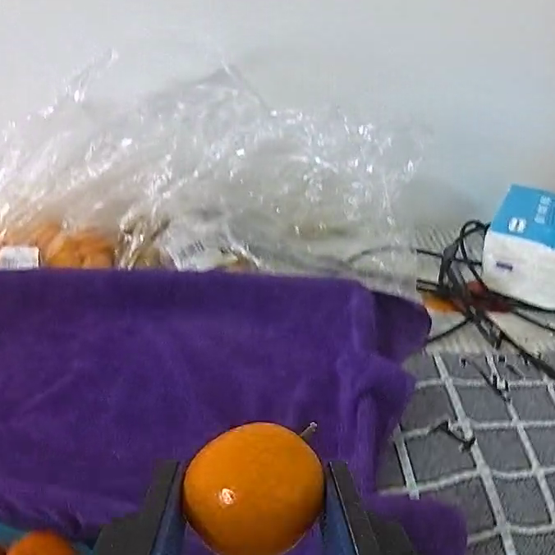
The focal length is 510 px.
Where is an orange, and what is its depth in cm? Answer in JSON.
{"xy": [254, 490], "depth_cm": 9.9}
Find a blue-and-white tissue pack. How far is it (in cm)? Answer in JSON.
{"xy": [532, 241], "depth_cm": 36.4}
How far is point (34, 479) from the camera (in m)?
0.276
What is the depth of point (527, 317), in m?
0.378
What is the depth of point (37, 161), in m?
0.433
